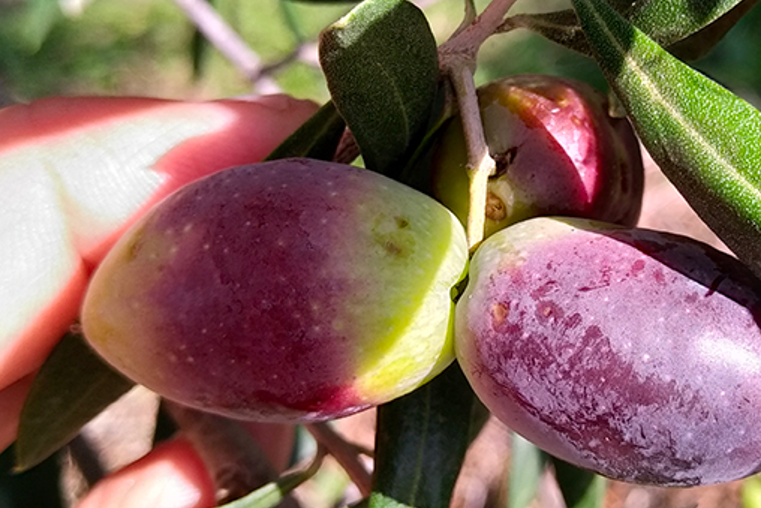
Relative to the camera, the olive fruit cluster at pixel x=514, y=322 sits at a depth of 103 mm.
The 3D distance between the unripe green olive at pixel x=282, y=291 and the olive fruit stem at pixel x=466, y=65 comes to 22 mm.
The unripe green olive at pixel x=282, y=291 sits 104 mm from the camera.
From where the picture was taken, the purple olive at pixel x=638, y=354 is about 100 mm away.
